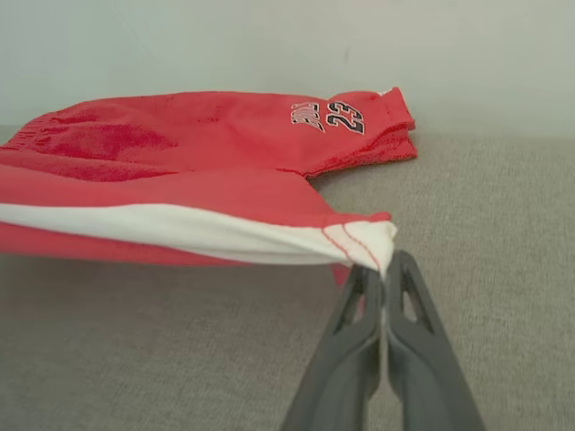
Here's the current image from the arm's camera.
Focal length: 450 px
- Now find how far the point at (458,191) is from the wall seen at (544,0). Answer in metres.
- 0.226 m
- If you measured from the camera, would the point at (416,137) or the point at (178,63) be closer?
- The point at (416,137)
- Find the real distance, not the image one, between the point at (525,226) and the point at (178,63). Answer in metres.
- 0.458 m
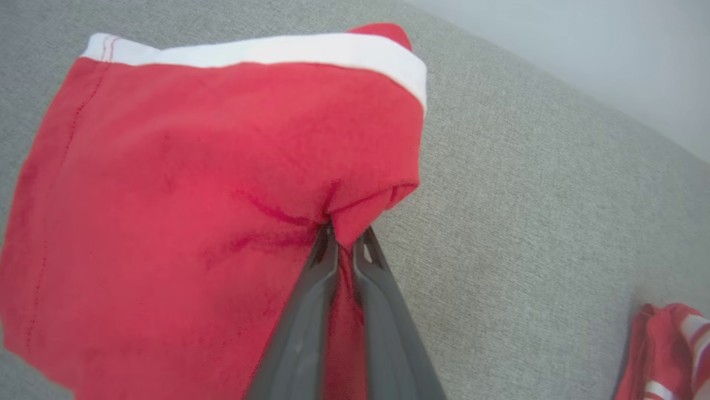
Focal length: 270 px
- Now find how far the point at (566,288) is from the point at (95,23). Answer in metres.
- 0.358 m
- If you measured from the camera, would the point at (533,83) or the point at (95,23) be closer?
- The point at (95,23)
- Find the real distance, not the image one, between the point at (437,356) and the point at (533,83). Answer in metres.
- 0.223 m
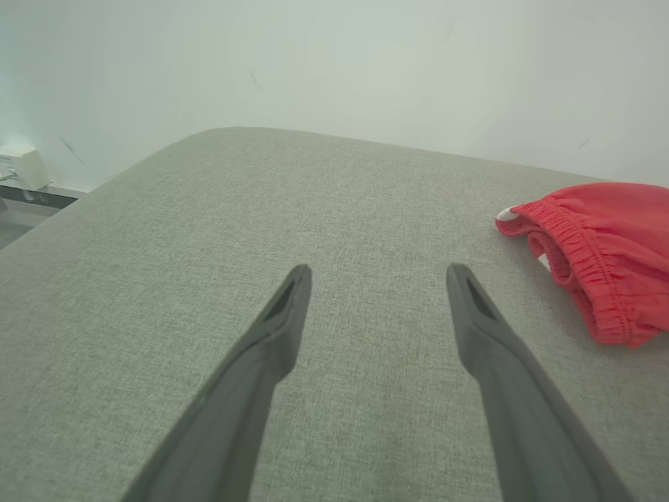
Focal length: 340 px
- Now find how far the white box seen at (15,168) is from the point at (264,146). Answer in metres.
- 0.722 m
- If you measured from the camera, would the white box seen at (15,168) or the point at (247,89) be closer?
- The point at (247,89)
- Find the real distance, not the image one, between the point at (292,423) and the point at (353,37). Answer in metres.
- 0.564 m
